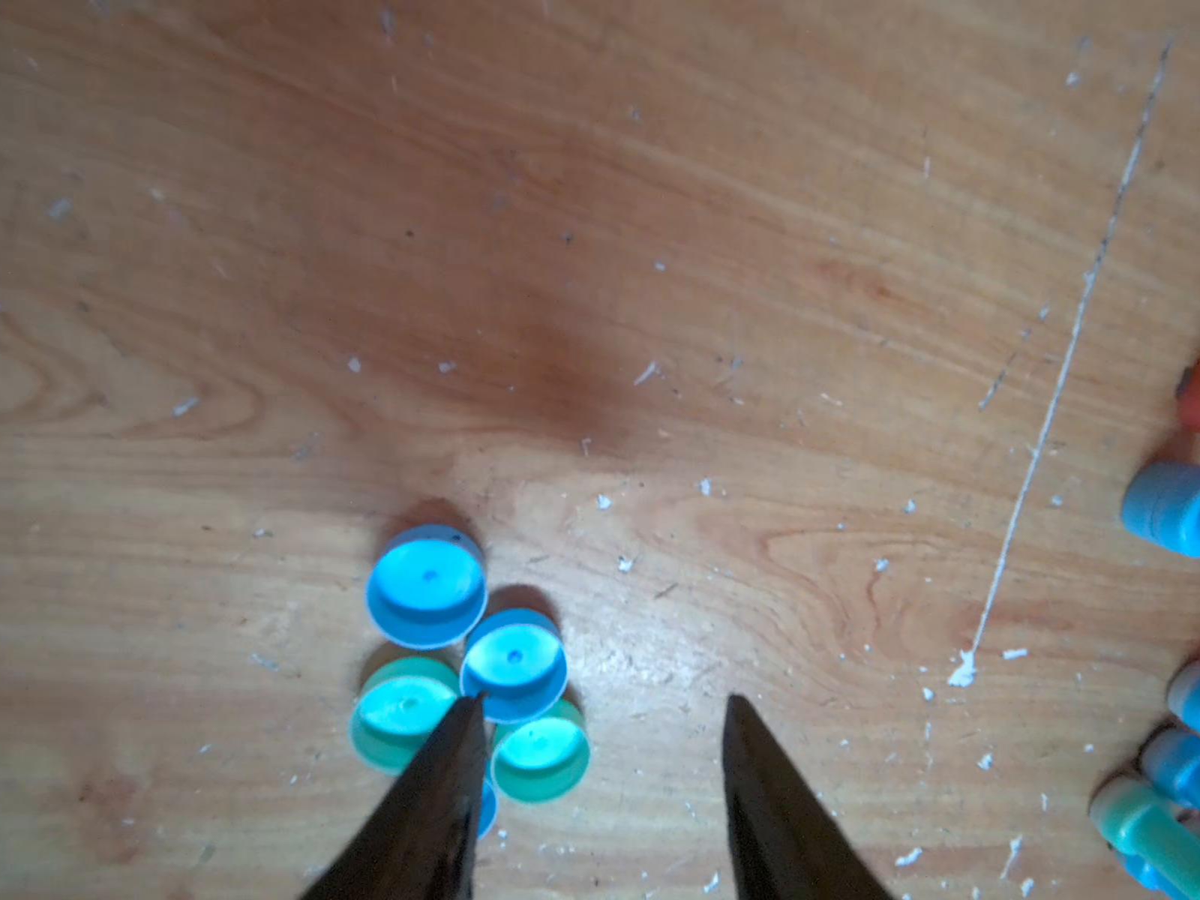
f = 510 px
is the blue cap at (427, 598) thinner than 1 centimetre across
Answer: Nope
What depth does the camera see the blue cap at (427, 598) at? Tell me briefly.
Answer: 11.8 centimetres from the camera.
